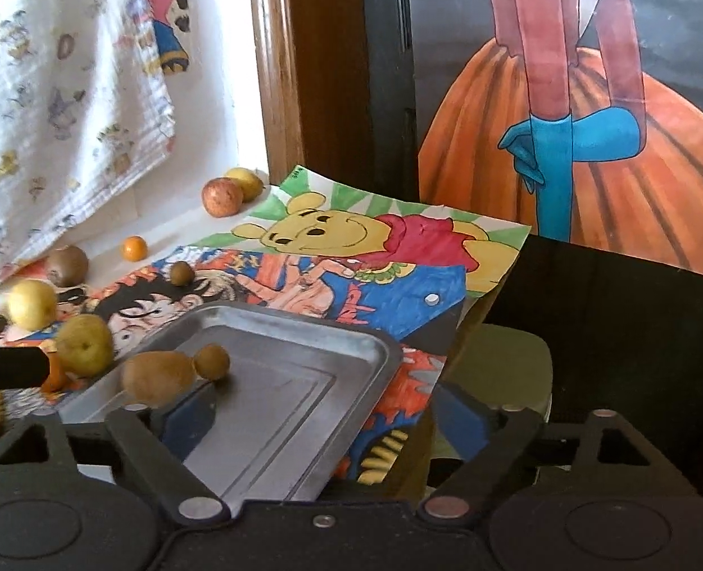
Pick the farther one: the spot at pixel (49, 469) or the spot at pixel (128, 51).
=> The spot at pixel (128, 51)
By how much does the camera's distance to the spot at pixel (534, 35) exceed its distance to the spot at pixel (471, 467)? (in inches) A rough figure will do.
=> About 19 in
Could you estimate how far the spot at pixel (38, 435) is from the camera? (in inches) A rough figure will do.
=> About 3 in
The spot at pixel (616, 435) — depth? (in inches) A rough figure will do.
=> About 3 in
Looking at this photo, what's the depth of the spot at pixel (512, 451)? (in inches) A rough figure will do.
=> About 3 in
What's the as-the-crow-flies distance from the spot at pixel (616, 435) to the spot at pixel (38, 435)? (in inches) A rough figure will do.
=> About 5 in
